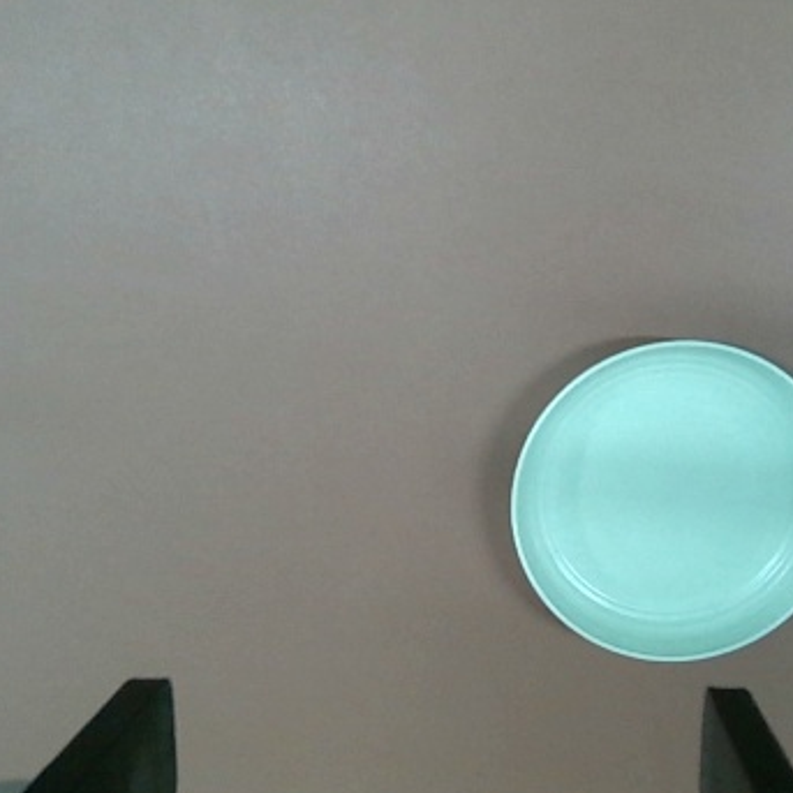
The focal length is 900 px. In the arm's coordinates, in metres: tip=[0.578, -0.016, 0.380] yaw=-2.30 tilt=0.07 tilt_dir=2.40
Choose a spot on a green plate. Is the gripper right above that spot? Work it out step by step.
Green plate: pixel (678, 493)
Where the gripper would land: (481, 393)
Offset right in the picture ≈ 0.120 m
Offset up in the picture ≈ -0.066 m
Picture right, in the arm's axes = (cos(yaw), sin(yaw)) = (cos(-2.30), sin(-2.30)) = (-0.666, -0.746)
Picture up, in the arm's axes = (-sin(yaw), cos(yaw)) = (0.746, -0.666)
Move = offset right × picture right + offset up × picture up = 0.120 × (-0.666, -0.746) + (-0.066) × (0.746, -0.666) = (-0.129, -0.046) m
Target = tip + move = (0.578, -0.016) + (-0.129, -0.046) = (0.449, -0.062) m
Distance to move = √((-0.129)² + (-0.046)²) = 0.137 m
Lined up (within 0.02 m)? 0.137 ≥ 0.02, so no
